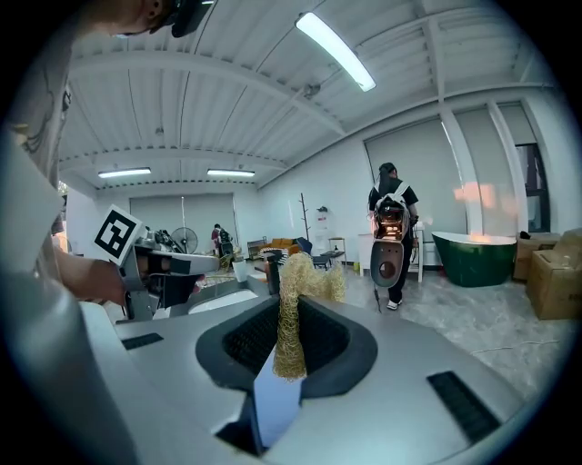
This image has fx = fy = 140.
Point column 336, row 180: more than 7 metres from the lens or not? Write 1 for yes and 0 for no.
0
Which sits closer to the camera, point column 218, row 213 or point column 349, row 232, in this frame? Tell me briefly.
Point column 349, row 232 is in front.
Next, the distance between point column 293, row 118 and point column 417, row 233. Tell me briefly.
Around 2.69 metres.
Quick one: depth of point column 417, row 233? Tell me briefly.
It's roughly 1.48 metres from the lens.
Please compute the straight-line distance between point column 349, row 232 and point column 405, row 169. Tell me briefly.
Roughly 1.60 metres in a straight line.
For this image, is point column 401, row 122 less than 1 metre away from the camera? Write 1 for yes and 0 for no.
0
